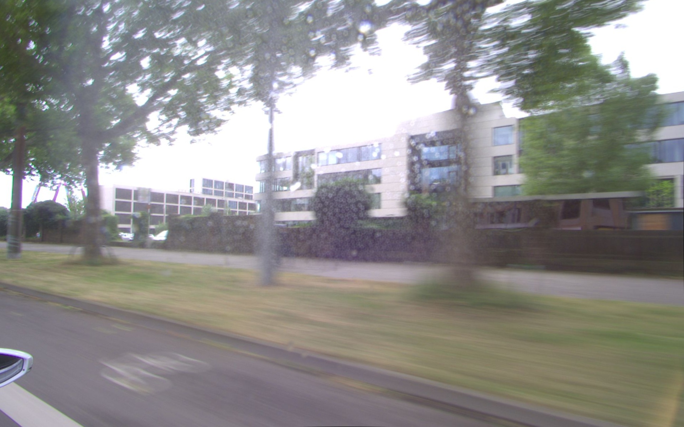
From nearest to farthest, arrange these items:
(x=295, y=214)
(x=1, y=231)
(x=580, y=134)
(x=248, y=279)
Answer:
(x=248, y=279), (x=580, y=134), (x=1, y=231), (x=295, y=214)

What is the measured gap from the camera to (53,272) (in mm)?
11291

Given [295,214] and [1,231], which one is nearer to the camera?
[1,231]

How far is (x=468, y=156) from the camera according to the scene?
20.4 feet

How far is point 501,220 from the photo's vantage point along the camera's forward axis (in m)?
15.0

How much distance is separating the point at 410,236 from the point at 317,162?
4751 centimetres

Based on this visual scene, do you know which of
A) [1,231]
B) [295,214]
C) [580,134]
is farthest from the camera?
[295,214]

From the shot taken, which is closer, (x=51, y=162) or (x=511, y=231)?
(x=511, y=231)

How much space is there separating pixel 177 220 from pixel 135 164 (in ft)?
21.1

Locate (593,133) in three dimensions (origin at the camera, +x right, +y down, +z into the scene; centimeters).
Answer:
(1543, -511, 2149)

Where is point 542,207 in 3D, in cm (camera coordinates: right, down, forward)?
(744, -46, 1305)

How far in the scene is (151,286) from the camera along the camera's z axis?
334 inches

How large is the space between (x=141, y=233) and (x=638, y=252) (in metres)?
30.6

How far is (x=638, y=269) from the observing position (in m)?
11.5

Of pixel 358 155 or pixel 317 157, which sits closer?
pixel 358 155

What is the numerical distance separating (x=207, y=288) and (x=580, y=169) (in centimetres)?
2174

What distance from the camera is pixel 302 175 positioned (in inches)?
2486

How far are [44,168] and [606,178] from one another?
44808mm

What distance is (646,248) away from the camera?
11.5 metres

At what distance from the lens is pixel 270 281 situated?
8898 millimetres

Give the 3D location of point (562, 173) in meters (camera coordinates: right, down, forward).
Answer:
(13.62, -2.75, 21.65)

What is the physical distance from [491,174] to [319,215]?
3501 centimetres

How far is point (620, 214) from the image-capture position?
503 inches
